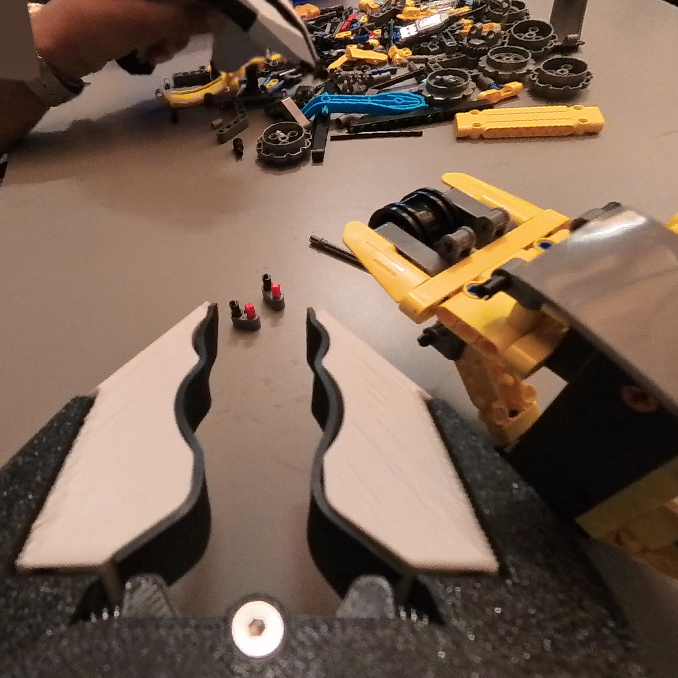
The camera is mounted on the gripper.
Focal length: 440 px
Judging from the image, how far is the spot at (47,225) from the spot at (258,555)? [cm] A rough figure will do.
26 cm
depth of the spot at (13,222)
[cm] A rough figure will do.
28 cm
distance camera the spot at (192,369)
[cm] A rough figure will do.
10 cm
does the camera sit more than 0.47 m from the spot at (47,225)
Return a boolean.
false
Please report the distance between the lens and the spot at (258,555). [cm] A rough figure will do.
16 cm
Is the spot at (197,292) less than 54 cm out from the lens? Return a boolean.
true
